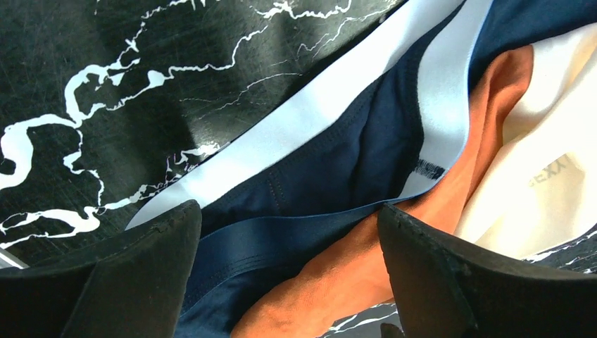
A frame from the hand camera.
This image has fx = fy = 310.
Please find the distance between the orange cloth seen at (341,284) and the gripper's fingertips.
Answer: Approximately 0.053 m
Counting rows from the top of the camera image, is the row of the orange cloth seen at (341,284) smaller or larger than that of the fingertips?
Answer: Larger
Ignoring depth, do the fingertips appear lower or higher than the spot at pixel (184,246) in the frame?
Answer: Higher
